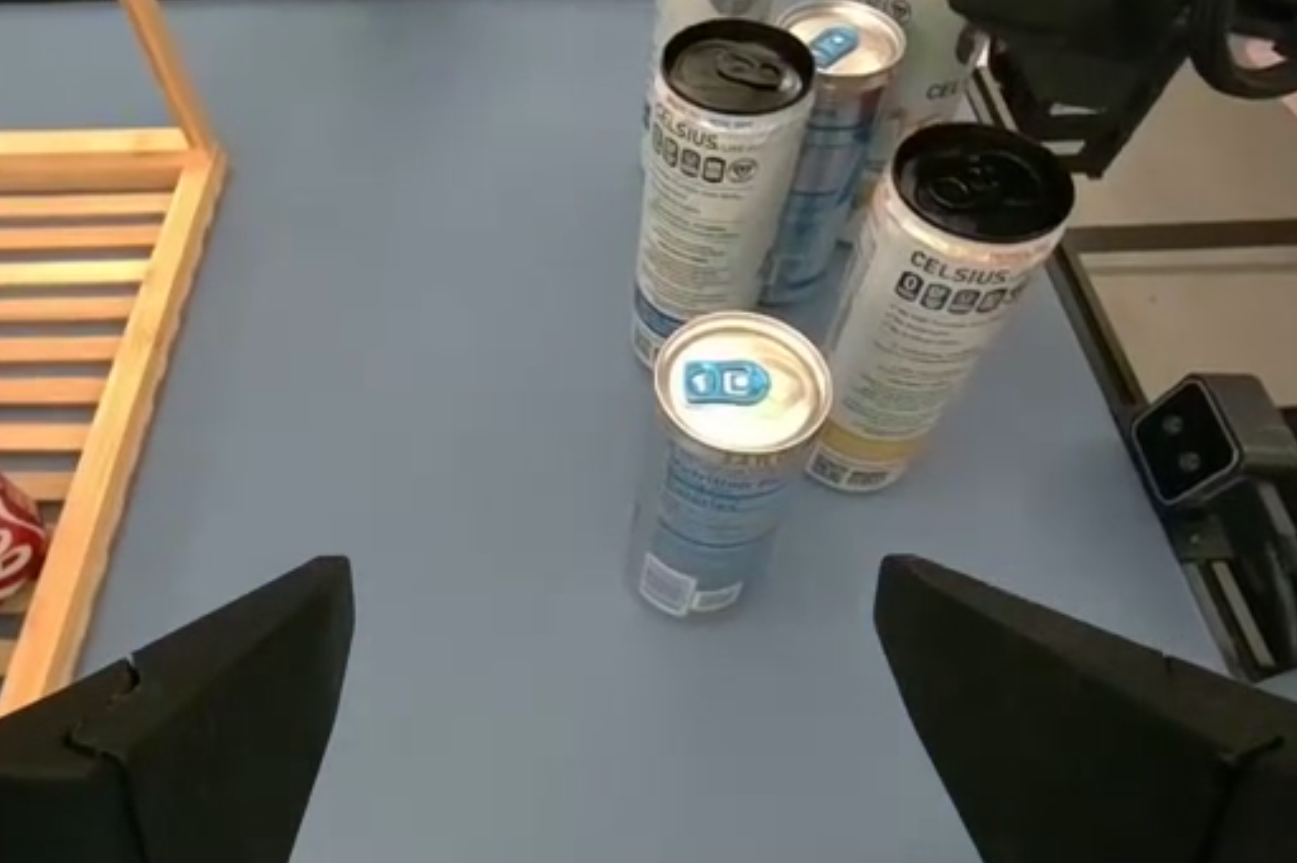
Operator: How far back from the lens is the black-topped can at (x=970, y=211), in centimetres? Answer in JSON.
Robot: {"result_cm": 25.1}
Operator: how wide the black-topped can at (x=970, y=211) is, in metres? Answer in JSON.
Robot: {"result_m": 0.054}
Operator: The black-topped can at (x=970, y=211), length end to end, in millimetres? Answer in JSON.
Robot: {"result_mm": 151}
